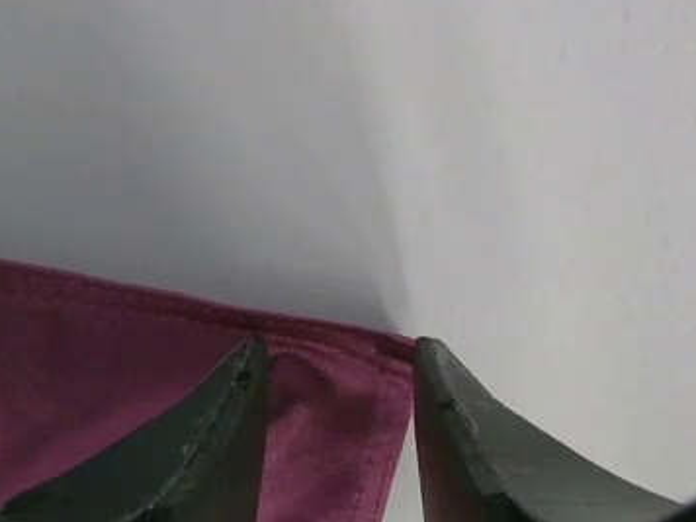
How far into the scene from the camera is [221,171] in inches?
5.83

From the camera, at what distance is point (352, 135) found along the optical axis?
0.508ft

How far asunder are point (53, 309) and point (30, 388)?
0.015 meters

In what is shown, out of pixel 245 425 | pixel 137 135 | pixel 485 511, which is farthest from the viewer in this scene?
pixel 137 135

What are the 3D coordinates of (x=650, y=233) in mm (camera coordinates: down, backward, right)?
(-6, -179, 71)

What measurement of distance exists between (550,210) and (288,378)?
6.9cm

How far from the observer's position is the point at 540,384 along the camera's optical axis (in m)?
0.175

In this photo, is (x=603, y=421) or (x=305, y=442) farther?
(x=603, y=421)

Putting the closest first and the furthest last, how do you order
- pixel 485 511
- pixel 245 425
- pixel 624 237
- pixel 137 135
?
pixel 485 511
pixel 245 425
pixel 137 135
pixel 624 237

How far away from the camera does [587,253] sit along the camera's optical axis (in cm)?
17.4

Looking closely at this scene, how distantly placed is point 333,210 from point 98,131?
0.047 m

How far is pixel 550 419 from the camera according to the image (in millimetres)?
177

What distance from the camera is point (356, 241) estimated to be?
15.8 cm

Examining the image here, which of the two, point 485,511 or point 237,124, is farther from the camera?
point 237,124

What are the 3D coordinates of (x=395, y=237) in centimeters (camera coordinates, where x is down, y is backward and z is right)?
(-0.5, -16.0, 1.0)

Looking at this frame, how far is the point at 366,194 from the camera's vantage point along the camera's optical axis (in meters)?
0.157

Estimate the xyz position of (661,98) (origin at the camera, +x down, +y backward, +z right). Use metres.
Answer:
(-0.037, -0.175, 0.072)

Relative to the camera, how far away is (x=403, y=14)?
15.5 cm

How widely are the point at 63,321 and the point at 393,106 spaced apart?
7.7cm

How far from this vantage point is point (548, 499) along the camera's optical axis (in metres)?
0.072

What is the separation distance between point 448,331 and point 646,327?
0.169 feet

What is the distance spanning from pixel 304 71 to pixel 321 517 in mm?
93

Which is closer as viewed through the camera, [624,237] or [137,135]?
[137,135]
